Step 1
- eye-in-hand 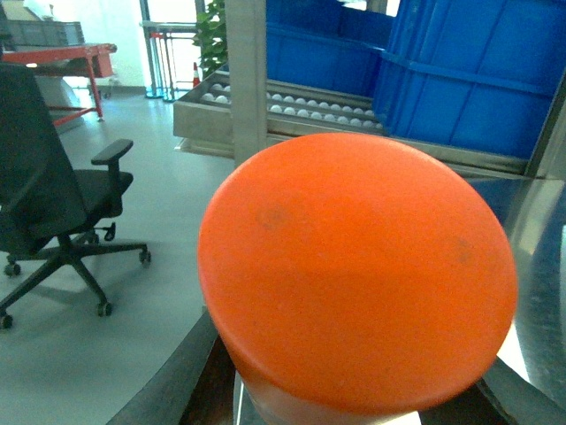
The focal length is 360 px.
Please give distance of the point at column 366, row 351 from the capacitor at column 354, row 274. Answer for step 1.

1.3 cm.

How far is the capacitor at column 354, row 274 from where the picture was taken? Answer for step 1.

6.5 cm.

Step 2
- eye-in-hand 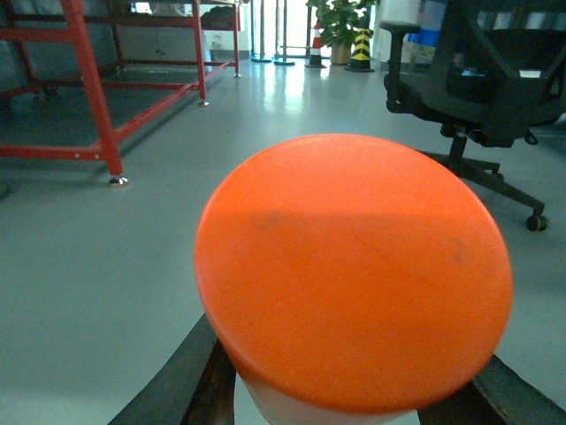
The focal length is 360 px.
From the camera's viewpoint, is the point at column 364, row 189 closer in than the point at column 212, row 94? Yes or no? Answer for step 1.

Yes.

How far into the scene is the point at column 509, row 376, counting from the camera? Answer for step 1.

7.1 cm.

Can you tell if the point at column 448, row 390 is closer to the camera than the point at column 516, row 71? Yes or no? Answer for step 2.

Yes.

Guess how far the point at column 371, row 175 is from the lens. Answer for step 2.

6.4 cm.

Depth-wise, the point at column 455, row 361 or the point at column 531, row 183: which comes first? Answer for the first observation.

The point at column 455, row 361.

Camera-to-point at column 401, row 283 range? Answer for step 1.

6.4 cm.

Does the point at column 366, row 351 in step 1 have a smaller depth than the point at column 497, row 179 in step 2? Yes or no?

Yes.

